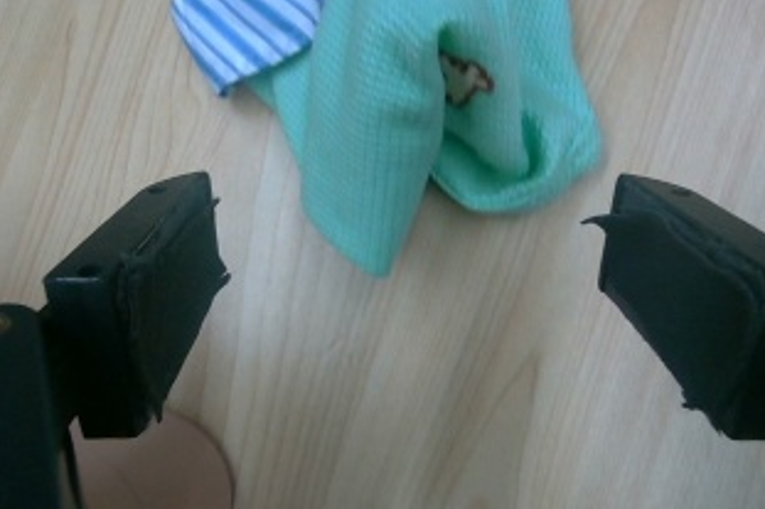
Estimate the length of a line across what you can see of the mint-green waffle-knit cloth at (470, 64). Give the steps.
Physical size ≈ 10.2 cm
Edge pixels: (291, 145), (570, 20)
Size in pixels = sqrt((570 - 291)^2 + (145 - 20)^2) = 306 px
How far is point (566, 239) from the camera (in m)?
0.176
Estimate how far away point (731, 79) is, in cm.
17.2
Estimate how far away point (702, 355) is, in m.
0.078
